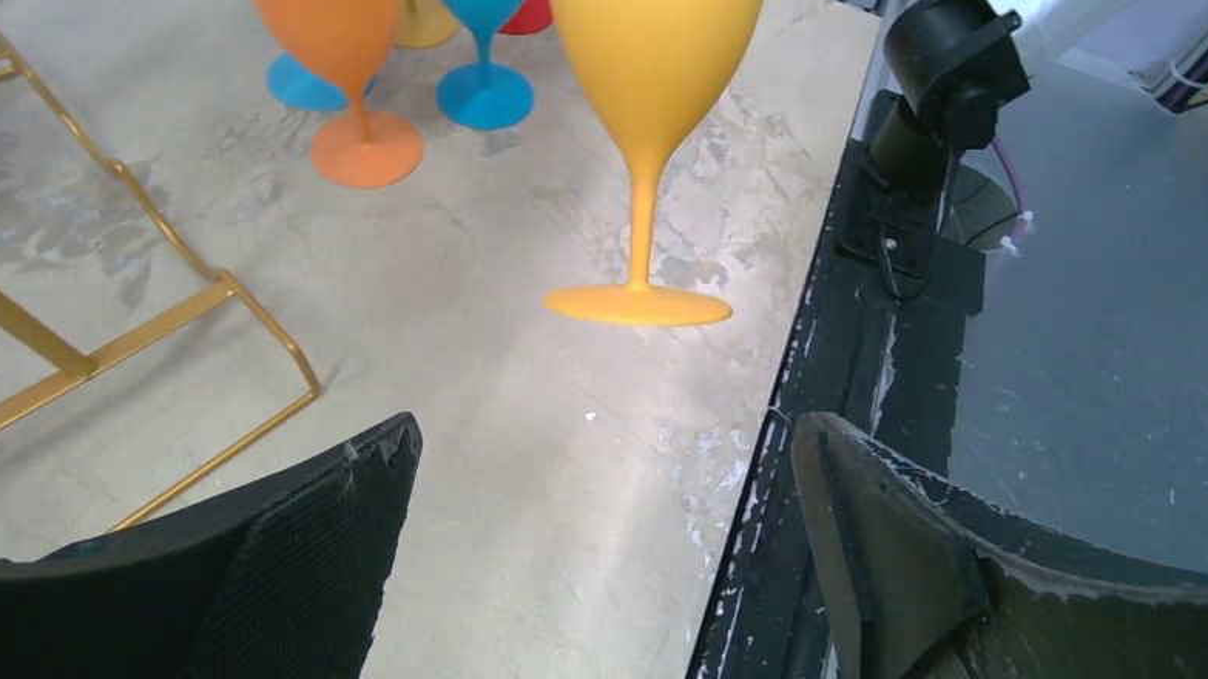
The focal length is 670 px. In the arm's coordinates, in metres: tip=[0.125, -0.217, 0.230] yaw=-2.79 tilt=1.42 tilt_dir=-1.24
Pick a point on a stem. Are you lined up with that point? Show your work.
Stem: at (647, 176)
Spot straight below the gripper: (575, 610)
Offset right in the picture ≈ 0.011 m
Offset up in the picture ≈ 0.121 m
Picture right, in the arm's axes = (cos(yaw), sin(yaw)) = (cos(-2.79), sin(-2.79)) = (-0.939, -0.344)
Picture up, in the arm's axes = (-sin(yaw), cos(yaw)) = (0.344, -0.939)
Move = offset right * picture right + offset up * picture up = 0.011 * (-0.939, -0.344) + 0.121 * (0.344, -0.939) = (0.031, -0.117) m
Goal = tip + move = (0.125, -0.217) + (0.031, -0.117) = (0.156, -0.334) m
Distance to move = sqrt(0.031^2 + (-0.117)^2) = 0.121 m
Lined up (within 0.02 m)? 0.121 >= 0.02, so no
